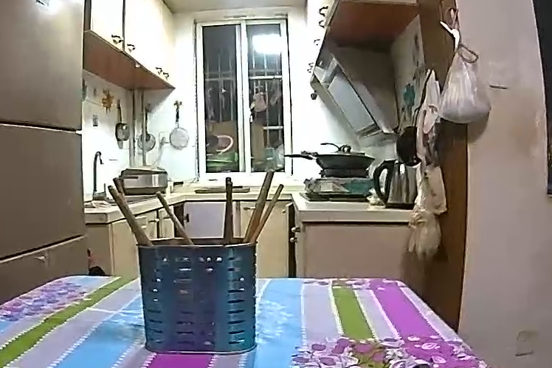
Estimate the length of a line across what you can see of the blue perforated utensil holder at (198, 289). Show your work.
True size ≈ 14.3 cm
Opposite edges: (142, 295), (255, 295)
Apparent size = 255 - 142 = 113 px
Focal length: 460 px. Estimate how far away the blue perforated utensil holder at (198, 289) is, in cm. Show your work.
Distance from the camera = focal length × true size / apparent size = 460 × 14.3 / 113 = 58.2 cm
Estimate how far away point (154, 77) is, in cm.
316.2
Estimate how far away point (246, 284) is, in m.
0.56
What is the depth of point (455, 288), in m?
1.47
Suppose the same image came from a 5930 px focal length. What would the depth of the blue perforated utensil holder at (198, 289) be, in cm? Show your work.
Distance from the camera = focal length × true size / apparent size = 5930 × 14.3 / 113 = 750.4 cm
